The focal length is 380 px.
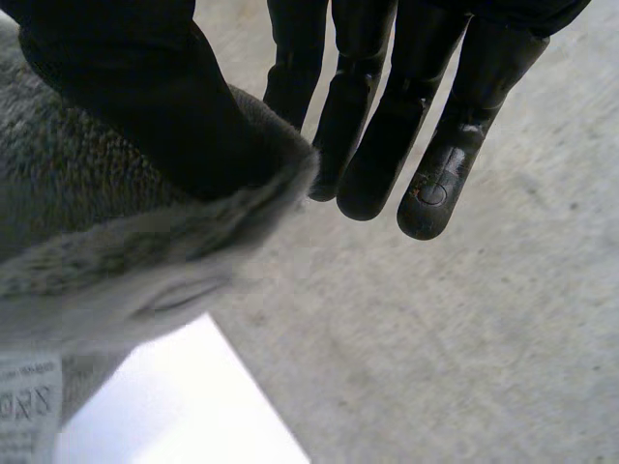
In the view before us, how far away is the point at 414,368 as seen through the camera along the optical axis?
629 millimetres

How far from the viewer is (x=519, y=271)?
1.959 feet

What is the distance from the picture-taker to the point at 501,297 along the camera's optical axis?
1.975ft

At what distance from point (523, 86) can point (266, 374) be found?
2.120 feet

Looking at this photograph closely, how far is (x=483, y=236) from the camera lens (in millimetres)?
610

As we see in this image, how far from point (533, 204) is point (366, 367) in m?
0.38

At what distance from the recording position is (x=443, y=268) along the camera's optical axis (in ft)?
2.04

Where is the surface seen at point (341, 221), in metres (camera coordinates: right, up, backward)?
(0.062, 0.012, -0.659)

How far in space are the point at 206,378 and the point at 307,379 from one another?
0.18 m

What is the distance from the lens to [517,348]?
1.952 ft

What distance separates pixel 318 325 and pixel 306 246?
0.459 ft

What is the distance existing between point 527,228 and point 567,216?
6.0 cm

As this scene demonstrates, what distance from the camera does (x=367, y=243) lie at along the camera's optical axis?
649 millimetres

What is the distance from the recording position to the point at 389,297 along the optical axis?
64.0 centimetres

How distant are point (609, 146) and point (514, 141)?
13.4cm

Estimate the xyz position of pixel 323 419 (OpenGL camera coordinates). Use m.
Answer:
(0.030, -0.331, -0.659)

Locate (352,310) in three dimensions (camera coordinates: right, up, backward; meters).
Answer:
(0.079, -0.140, -0.652)

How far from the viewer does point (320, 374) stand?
662 millimetres
